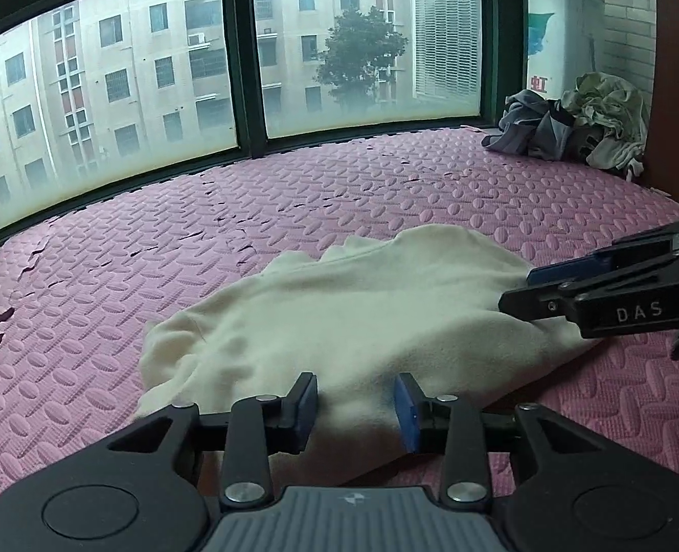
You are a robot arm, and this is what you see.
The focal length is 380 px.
estimated 3D distance, point [406, 137] to point [286, 23]	33.4 cm
depth diff point [406, 137] - point [275, 200]	26.2 cm
depth order point [566, 20] vs point [63, 274] - farther	Point [566, 20]
camera-to-point [513, 433] distance	8.2 cm
point [286, 23] observed depth	60.5 cm
point [435, 469] range from camera	14.8 cm
real distance point [63, 274] to point [513, 433]	46.0 cm
